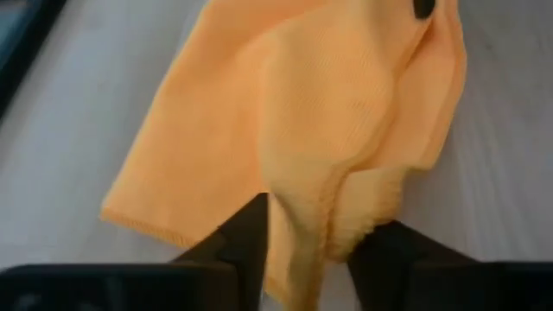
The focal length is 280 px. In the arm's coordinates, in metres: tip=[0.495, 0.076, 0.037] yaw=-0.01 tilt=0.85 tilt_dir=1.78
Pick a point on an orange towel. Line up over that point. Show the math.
Orange towel: at (308, 219)
Going straight down, the gripper lands at: (304, 206)
Gap right in the picture ≈ 0.003 m
Gap up in the picture ≈ -0.009 m
Picture right, in the arm's axes = (cos(yaw), sin(yaw)) = (cos(-0.01), sin(-0.01)) = (1.000, -0.010)
Picture up, in the arm's axes = (-sin(yaw), cos(yaw)) = (0.010, 1.000)
Move = gap right × picture right + gap up × picture up = 0.003 × (1.000, -0.010) + (-0.009) × (0.010, 1.000) = (0.003, -0.009) m
Goal = tip + move = (0.495, 0.076) + (0.003, -0.009) = (0.498, 0.067) m
Length of the move = √(0.003² + (-0.009)²) = 0.009 m
Lined up to begin with (within 0.02 m)? 0.009 < 0.02, so yes
